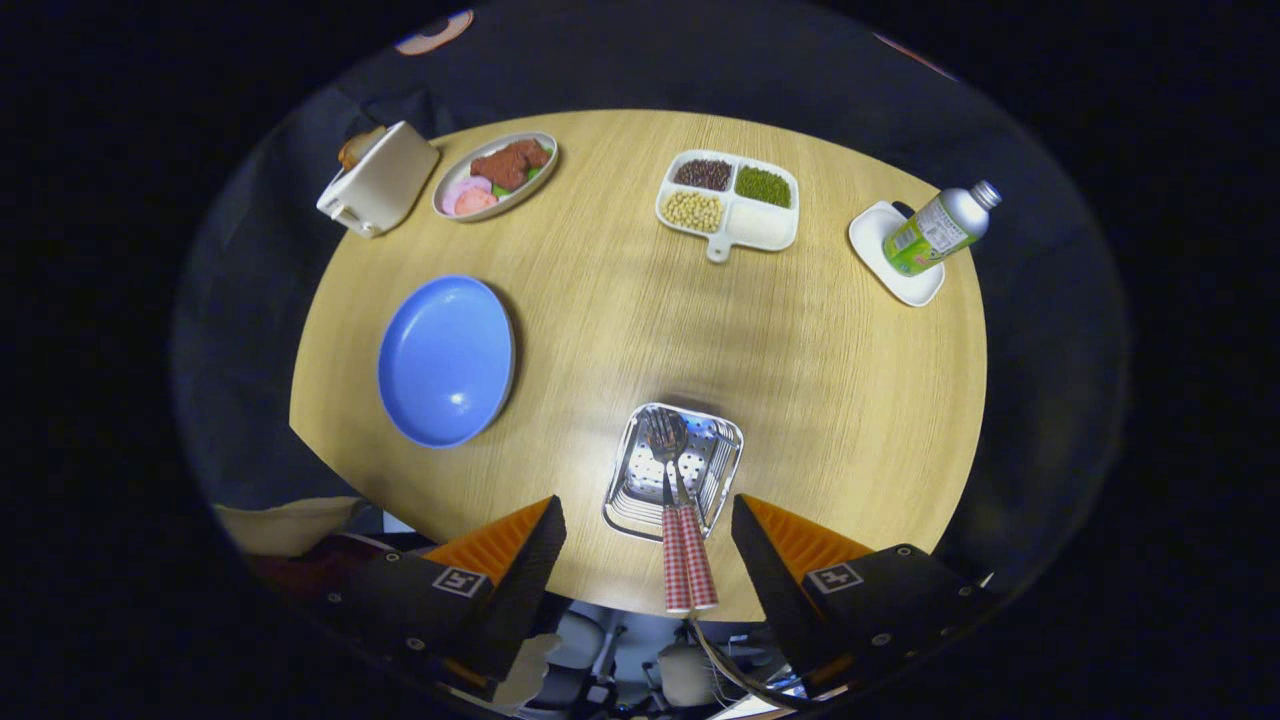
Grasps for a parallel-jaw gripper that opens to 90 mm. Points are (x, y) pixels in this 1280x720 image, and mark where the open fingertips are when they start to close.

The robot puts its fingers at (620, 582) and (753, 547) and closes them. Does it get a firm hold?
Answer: Yes

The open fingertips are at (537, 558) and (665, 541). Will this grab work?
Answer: No

